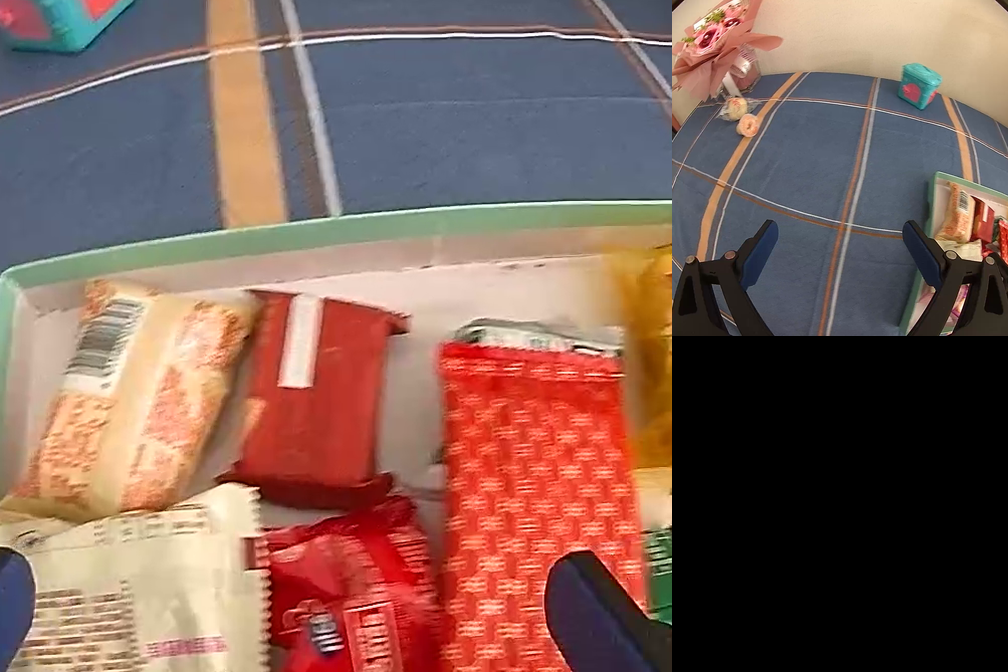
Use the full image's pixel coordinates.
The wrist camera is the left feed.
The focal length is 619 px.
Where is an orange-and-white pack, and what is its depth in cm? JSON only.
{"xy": [134, 403], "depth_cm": 18.0}
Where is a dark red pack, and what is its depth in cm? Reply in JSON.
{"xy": [314, 403], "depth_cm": 18.8}
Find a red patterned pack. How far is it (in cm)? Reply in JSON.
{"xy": [536, 518], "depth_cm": 14.6}
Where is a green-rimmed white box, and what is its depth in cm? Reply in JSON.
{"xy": [354, 229], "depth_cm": 21.7}
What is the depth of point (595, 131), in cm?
25.7
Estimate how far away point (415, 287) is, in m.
0.230
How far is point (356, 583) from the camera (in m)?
0.146
